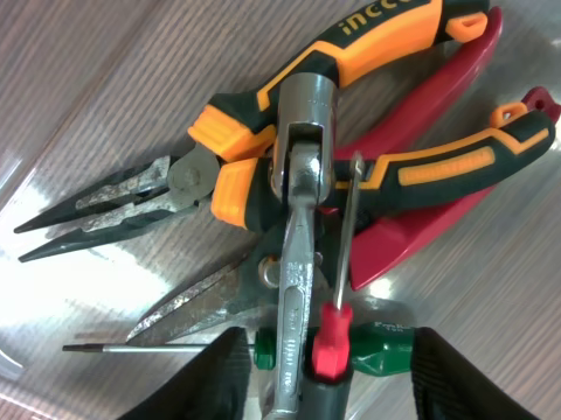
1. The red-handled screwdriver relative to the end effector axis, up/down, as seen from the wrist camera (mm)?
down 20 millimeters
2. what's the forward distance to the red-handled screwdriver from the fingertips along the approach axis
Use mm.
19 millimeters
